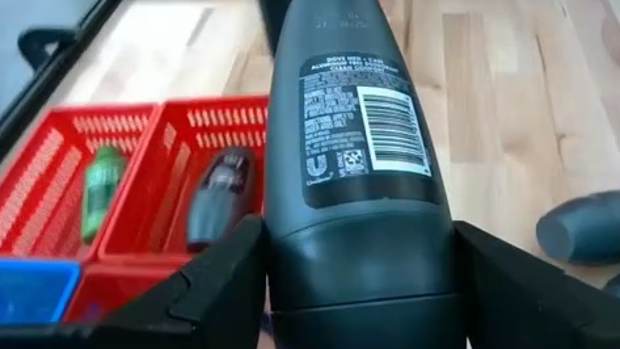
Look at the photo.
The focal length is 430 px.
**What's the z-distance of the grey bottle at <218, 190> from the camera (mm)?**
324 mm.

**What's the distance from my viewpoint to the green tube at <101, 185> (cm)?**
36.1 cm.

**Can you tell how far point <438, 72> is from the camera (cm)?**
42.3 cm.

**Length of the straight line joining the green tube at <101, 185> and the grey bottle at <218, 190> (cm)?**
11.3 cm.

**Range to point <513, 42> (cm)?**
43.3 cm.

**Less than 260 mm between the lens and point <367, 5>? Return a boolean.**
True

